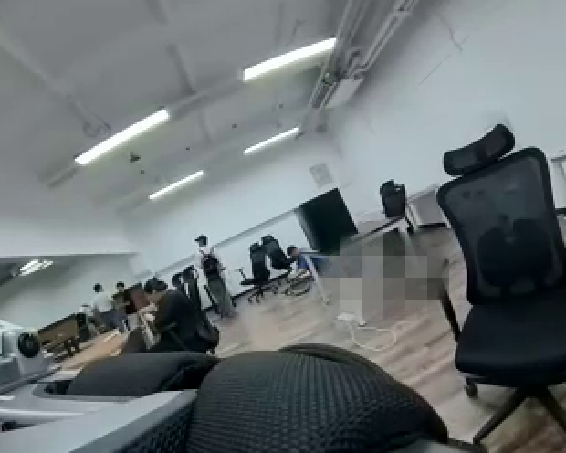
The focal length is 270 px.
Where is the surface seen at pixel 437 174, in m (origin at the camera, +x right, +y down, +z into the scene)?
(2.499, -0.849, 4.383)

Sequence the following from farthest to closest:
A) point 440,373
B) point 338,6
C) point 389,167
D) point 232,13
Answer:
point 389,167, point 338,6, point 232,13, point 440,373

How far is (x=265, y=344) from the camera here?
9.884ft

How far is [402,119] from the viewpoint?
462.0cm

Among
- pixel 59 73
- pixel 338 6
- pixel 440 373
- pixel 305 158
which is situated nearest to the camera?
pixel 440 373

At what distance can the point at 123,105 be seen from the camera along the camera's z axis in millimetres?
3413

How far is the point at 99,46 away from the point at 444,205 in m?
3.456

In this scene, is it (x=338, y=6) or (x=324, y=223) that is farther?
(x=338, y=6)

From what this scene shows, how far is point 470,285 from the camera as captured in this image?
1.203 meters

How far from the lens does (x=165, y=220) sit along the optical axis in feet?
17.971

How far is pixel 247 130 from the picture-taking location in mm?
5862

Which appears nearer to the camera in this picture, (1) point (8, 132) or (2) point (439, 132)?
(1) point (8, 132)

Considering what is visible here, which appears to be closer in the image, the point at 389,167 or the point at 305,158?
the point at 389,167

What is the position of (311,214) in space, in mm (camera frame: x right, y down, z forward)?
(263, -110, 2606)

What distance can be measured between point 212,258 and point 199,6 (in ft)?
12.009

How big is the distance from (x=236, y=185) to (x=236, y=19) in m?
3.334

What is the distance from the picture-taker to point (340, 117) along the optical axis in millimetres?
6358

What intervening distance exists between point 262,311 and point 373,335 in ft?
8.285

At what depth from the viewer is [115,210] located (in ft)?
17.314

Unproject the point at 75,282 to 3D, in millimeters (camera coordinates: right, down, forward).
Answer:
(-4458, 1174, 4811)

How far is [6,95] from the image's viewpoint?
6.422ft

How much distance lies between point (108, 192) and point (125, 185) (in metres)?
0.396

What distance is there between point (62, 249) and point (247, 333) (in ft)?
9.979
